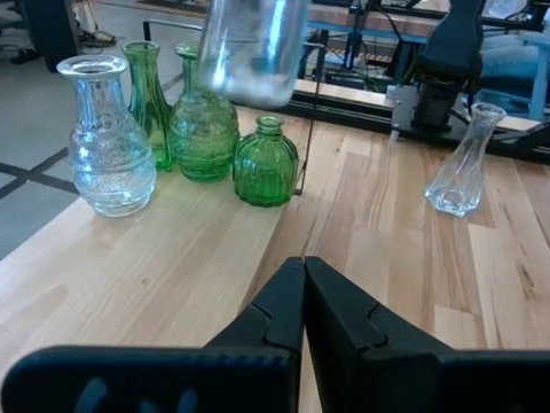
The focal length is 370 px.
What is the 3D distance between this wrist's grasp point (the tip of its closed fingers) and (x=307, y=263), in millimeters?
10

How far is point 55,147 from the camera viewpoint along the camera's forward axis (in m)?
2.160

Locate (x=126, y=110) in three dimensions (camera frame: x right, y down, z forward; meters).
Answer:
(-0.126, -0.081, 0.315)

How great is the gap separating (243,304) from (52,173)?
6.683 ft

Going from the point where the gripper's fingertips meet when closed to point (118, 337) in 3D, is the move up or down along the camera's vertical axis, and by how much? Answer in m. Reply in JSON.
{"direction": "down", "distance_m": 0.070}

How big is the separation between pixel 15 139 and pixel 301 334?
2.677 metres

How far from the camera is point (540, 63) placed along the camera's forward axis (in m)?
1.800

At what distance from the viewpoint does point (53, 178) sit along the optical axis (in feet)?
6.296

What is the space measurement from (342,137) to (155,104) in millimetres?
332

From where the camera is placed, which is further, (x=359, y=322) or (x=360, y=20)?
(x=360, y=20)

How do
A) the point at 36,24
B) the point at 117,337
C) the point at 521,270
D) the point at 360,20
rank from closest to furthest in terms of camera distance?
the point at 117,337 → the point at 521,270 → the point at 360,20 → the point at 36,24

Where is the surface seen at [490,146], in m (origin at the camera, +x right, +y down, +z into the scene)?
(0.351, -0.098, 0.602)

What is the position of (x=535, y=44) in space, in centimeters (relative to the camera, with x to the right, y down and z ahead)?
(124.4, -77.4, 176.6)

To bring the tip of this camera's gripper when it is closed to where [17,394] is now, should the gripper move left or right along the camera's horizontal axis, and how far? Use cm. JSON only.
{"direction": "left", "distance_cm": 3.4}

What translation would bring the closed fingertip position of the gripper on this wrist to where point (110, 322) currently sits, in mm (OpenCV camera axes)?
(-127, 63, 152)

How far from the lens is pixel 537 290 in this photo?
1.234 feet

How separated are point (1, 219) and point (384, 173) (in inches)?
69.75

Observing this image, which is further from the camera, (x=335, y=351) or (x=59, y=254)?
(x=59, y=254)

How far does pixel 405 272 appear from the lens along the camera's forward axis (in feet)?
1.263

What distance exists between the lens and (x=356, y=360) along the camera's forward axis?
0.061 m

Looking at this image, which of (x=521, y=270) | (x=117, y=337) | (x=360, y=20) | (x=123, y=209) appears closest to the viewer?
(x=117, y=337)

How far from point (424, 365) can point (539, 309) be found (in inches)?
15.95

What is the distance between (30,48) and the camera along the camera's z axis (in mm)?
3259

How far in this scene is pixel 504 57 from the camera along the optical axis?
1.837m

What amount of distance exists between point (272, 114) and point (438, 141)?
285 mm

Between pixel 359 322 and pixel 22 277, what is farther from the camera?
pixel 22 277

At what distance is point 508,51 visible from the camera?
5.969 feet
